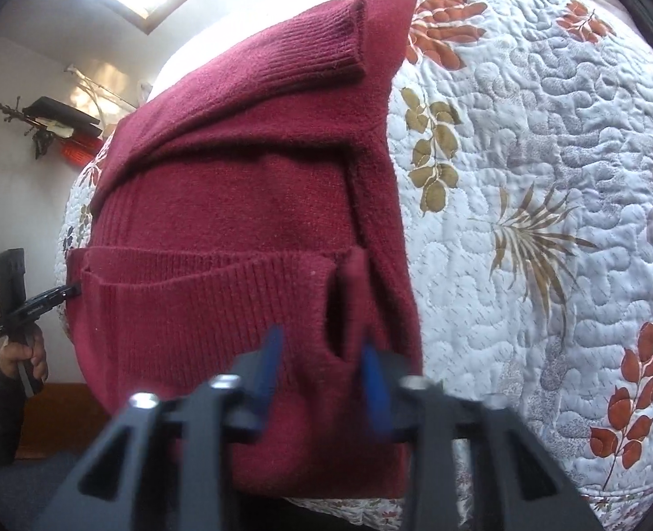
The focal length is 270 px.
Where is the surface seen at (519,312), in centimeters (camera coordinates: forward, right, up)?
(15.9, 13.7, -3.3)

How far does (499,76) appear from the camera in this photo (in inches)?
6.05

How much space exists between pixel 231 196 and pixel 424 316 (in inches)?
5.45

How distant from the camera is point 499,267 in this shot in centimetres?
16.5

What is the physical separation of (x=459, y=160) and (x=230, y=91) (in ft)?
0.565

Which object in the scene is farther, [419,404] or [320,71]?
[320,71]

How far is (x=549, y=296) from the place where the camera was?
149mm

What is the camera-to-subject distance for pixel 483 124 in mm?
170

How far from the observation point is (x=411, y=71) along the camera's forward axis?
0.175 metres

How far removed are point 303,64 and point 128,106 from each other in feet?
9.843

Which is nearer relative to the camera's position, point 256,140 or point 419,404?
point 419,404

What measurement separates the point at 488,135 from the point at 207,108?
0.690 ft

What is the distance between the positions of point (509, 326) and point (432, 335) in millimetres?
64

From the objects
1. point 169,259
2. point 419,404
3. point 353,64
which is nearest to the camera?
point 419,404

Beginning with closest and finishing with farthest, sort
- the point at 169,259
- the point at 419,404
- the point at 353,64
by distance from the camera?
1. the point at 419,404
2. the point at 353,64
3. the point at 169,259

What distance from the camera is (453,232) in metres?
0.174

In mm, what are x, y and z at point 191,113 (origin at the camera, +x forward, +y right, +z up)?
(164, -99, 113)

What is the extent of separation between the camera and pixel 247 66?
15.8 centimetres

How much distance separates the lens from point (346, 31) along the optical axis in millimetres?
129

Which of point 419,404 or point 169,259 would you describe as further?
point 169,259

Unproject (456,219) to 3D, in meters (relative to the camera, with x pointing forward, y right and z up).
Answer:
(0.176, 0.091, 0.032)

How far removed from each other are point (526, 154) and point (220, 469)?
0.247m

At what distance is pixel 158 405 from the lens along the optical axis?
62 mm
